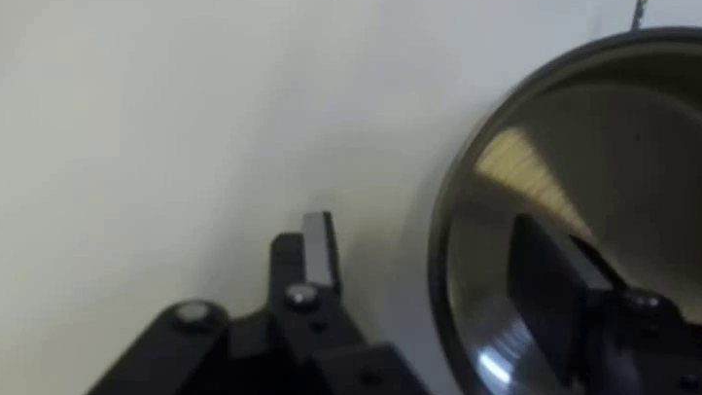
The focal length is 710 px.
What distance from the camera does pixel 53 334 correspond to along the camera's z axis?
19.6 centimetres

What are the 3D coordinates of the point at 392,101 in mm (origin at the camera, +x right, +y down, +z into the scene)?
(11, -26, 197)

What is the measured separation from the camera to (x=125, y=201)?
19.6 cm

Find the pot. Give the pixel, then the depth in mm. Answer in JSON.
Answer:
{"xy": [689, 160], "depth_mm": 190}

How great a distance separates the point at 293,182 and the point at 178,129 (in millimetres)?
35

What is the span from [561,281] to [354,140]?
0.234 ft

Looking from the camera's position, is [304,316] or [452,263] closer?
[304,316]

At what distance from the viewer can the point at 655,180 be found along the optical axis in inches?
7.49

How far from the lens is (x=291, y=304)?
12.3 centimetres

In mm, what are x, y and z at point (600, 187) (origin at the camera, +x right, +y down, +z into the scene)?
(64, -3, 190)

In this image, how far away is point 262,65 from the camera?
19.6 cm

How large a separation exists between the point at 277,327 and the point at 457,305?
87mm

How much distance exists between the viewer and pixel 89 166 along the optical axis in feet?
0.640

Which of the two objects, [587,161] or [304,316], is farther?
[587,161]

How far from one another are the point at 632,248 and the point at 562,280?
0.053 m

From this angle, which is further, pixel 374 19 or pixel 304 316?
pixel 374 19

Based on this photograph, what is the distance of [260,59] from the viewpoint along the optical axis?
196 millimetres

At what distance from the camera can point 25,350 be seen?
196mm
